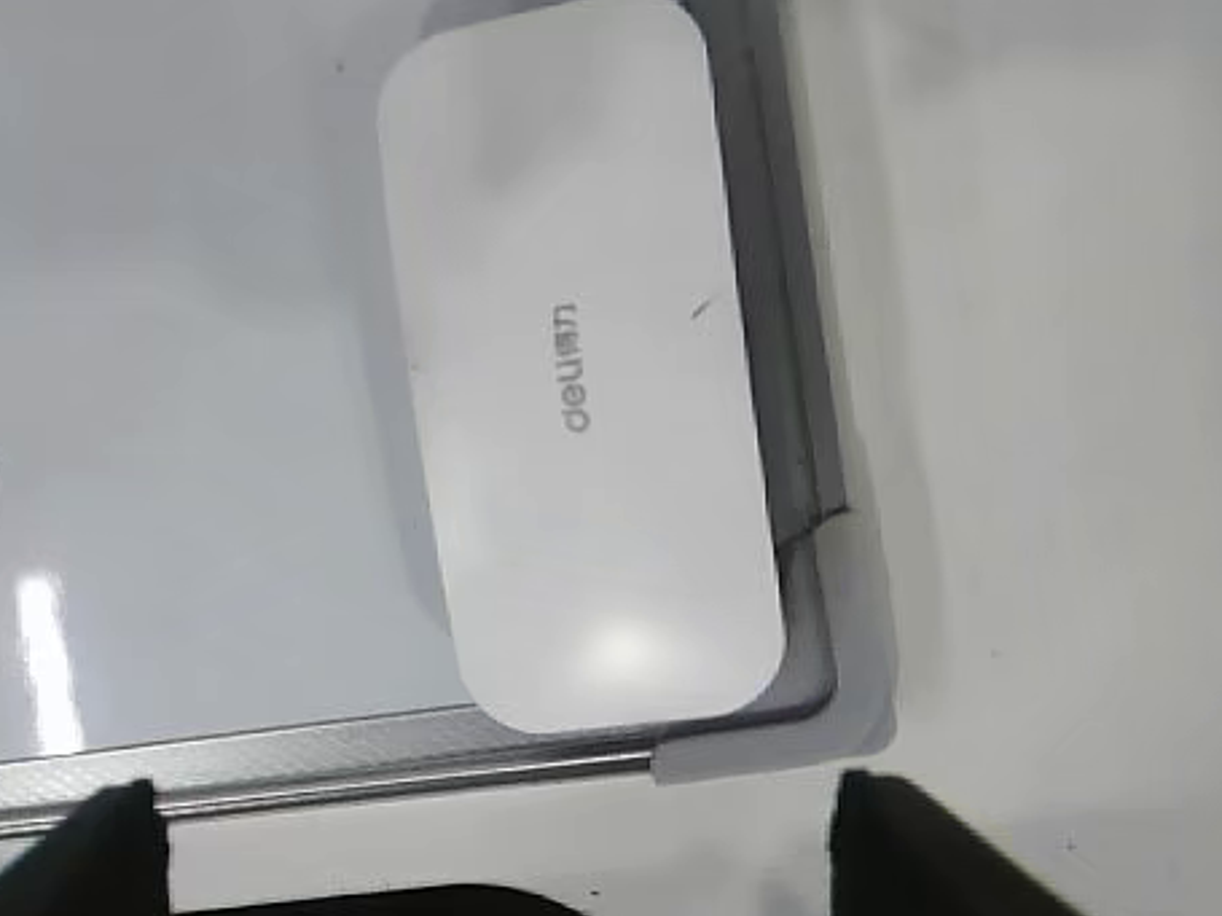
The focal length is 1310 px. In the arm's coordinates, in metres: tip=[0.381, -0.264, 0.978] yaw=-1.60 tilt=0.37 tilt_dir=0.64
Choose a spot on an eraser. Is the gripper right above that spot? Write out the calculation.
Eraser: pixel (578, 369)
Going straight down, the gripper lands at: (635, 637)
Error right in the image ≈ -0.010 m
Error up in the image ≈ 0.049 m
Image right, in the arm's axes = (cos(yaw), sin(yaw)) = (cos(-1.60), sin(-1.60)) = (-0.029, -1.000)
Image up, in the arm's axes = (-sin(yaw), cos(yaw)) = (1.000, -0.029)
Move = error right · image right + error up · image up = -0.010 · (-0.029, -1.000) + 0.049 · (1.000, -0.029) = (0.049, 0.009) m
New position = tip + move = (0.381, -0.264) + (0.049, 0.009) = (0.430, -0.255) m
Length of the move = √(0.049² + 0.009²) = 0.050 m
Lined up (within 0.02 m)? 0.050 ≥ 0.02, so no
